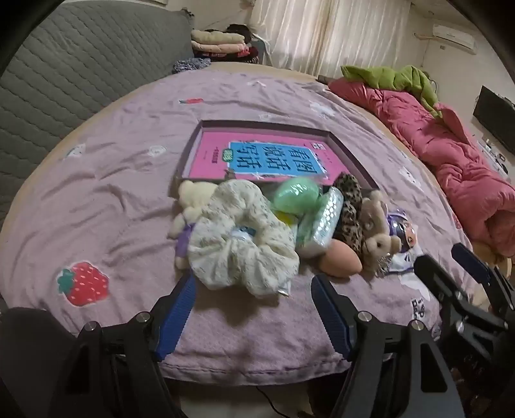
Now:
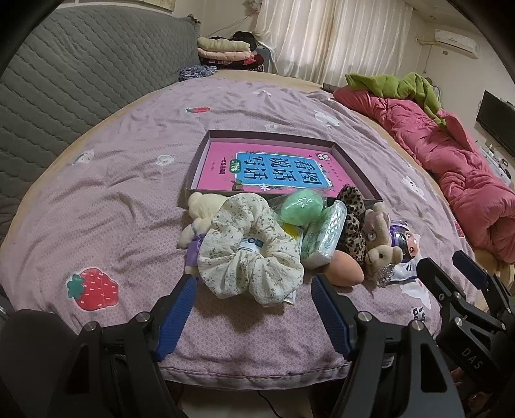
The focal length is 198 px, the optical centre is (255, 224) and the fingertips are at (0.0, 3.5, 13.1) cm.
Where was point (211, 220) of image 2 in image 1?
[202, 209]
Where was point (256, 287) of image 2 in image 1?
[248, 277]
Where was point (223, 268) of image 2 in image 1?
[214, 258]
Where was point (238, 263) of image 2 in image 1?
[229, 253]
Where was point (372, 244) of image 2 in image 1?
[369, 233]
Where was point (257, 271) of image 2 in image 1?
[249, 261]
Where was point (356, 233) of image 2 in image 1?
[352, 222]
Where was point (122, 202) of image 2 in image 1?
[113, 193]
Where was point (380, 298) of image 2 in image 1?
[379, 289]
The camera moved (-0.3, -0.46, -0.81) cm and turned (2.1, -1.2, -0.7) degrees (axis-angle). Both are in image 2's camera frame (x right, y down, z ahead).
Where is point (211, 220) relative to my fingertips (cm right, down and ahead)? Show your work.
Match in image 1: (202, 209)
Lens distortion: small
With the camera's turn undone = (202, 209) rotated by (-2.1, 1.2, 0.7) degrees = (207, 216)
Shift in x = 207 − 211 = -4 px, too small to triangulate
Estimated depth ≈ 21.4 cm
Right of the camera = (x − centre x) × depth / focal length = (211 − 255) × 21.4 / 198 = -4.8 cm
Down from the camera = (y − centre y) × depth / focal length = (220 − 224) × 21.4 / 198 = -0.4 cm
Offset = (right, down, depth) − fingertips = (-4.8, -0.4, 21.4) − (0.0, 3.5, 13.1) = (-4.8, -3.9, 8.3) cm
Between the fingers? no
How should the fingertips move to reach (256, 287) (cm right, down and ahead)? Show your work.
Match in image 1: (248, 277)
Lens distortion: small
With the camera's turn undone = (248, 277) rotated by (-2.1, 1.2, 0.7) degrees = (251, 285)
Shift in x = 251 − 256 = -5 px, too small to triangulate
Estimated depth ≈ 15.1 cm
Right of the camera = (x − centre x) × depth / focal length = (256 − 255) × 15.1 / 198 = 0.1 cm
Down from the camera = (y − centre y) × depth / focal length = (287 − 224) × 15.1 / 198 = 4.8 cm
Offset = (right, down, depth) − fingertips = (0.1, 4.8, 15.1) − (0.0, 3.5, 13.1) = (0.1, 1.3, 2.0) cm
Between the fingers? no
